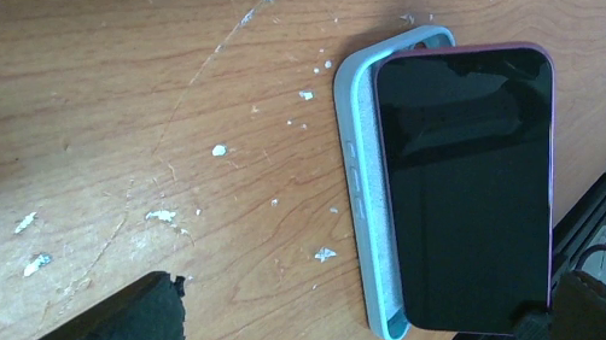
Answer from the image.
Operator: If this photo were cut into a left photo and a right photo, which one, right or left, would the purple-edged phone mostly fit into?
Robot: Right
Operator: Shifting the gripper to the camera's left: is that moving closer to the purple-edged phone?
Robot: No
